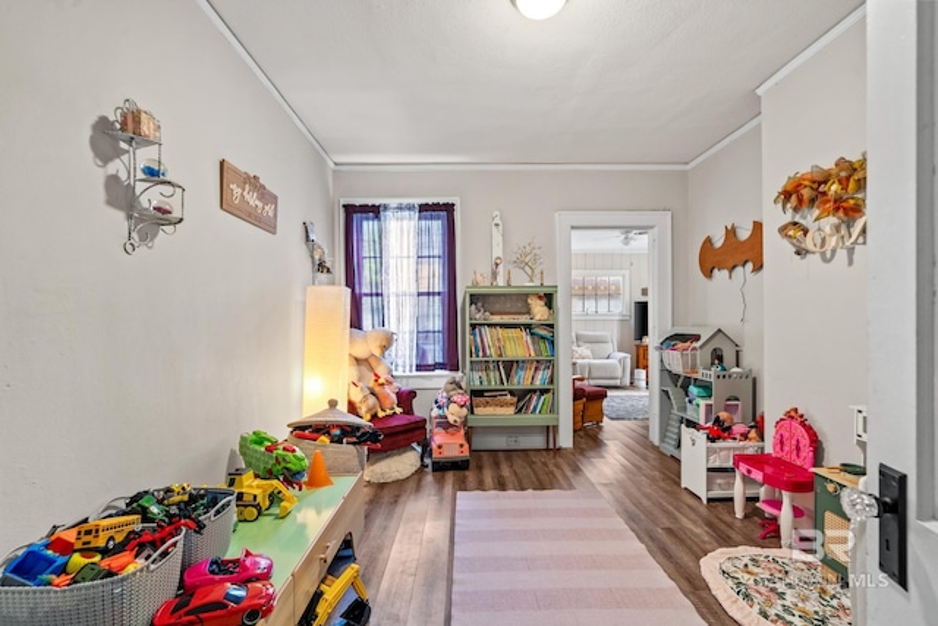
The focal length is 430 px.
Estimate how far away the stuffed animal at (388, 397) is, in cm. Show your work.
Opposite edges: (375, 372), (384, 416)
Real size ≈ 36.9 cm
Size in the image = √((384 − 375)² + (416 − 372)²) = 45 px
Distance from the camera = focal length × real size / size in the image = 430 × 36.9 / 45 = 352.6 cm
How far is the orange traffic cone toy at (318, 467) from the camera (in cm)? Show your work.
Opposite edges: (317, 450), (317, 489)
Real size ≈ 17.9 cm
Size in the image = 489 − 450 = 39 px
Distance from the camera = focal length × real size / size in the image = 430 × 17.9 / 39 = 197.4 cm
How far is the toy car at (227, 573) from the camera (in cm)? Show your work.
Opposite edges: (181, 578), (273, 564)
Real size ≈ 23.8 cm
Size in the image = √((273 − 181)² + (578 − 564)²) = 93 px
Distance from the camera = focal length × real size / size in the image = 430 × 23.8 / 93 = 110.0 cm
